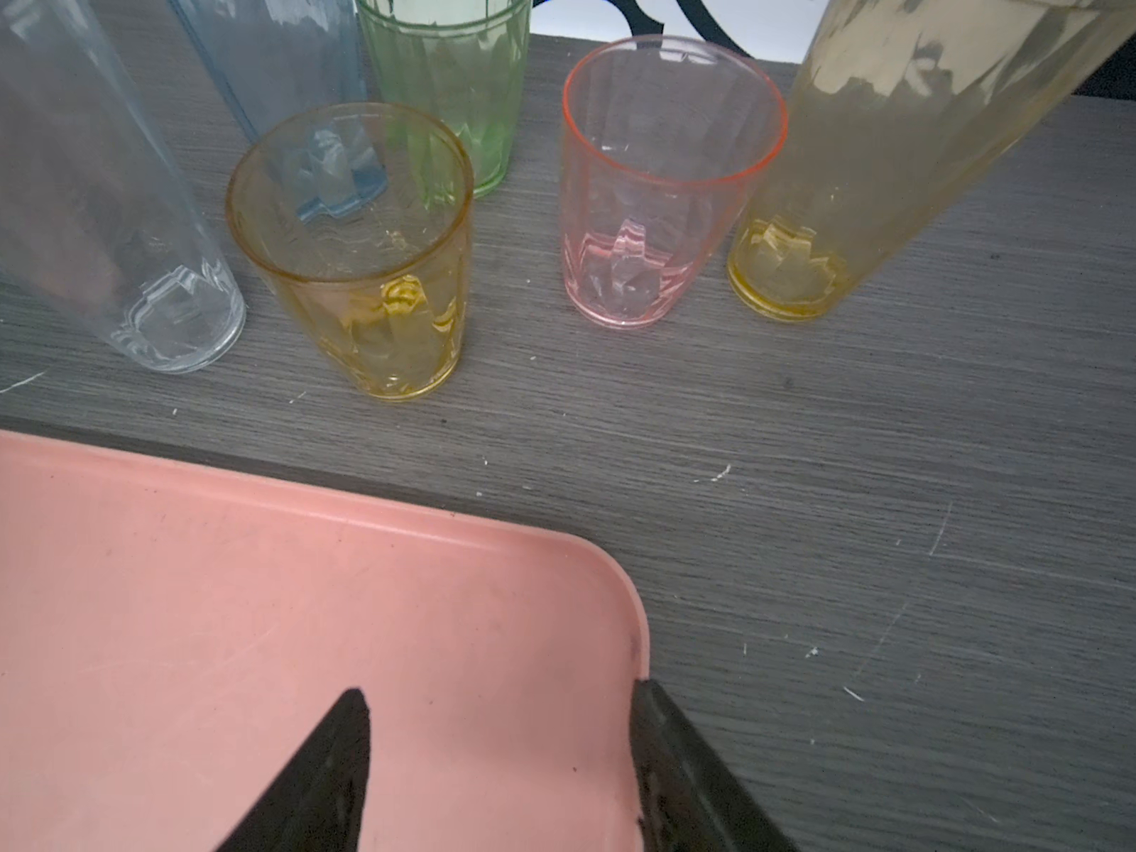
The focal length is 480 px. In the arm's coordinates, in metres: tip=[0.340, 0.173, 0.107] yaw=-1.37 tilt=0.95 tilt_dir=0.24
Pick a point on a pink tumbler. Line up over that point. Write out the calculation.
Pink tumbler: at (654, 184)
Spot straight below the gripper: (511, 698)
Error right in the picture ≈ 0.054 m
Error up in the picture ≈ 0.148 m
Picture right, in the arm's axes = (cos(yaw), sin(yaw)) = (cos(-1.37), sin(-1.37)) = (0.199, -0.980)
Picture up, in the arm's axes = (-sin(yaw), cos(yaw)) = (0.980, 0.199)
Move = error right × picture right + error up × picture up = 0.054 × (0.199, -0.980) + 0.148 × (0.980, 0.199) = (0.156, -0.023) m
Goal = tip + move = (0.340, 0.173) + (0.156, -0.023) = (0.496, 0.150) m
Length of the move = √(0.156² + (-0.023)²) = 0.158 m
Lined up before moving (within 0.02 m)? 0.158 ≥ 0.02, so no
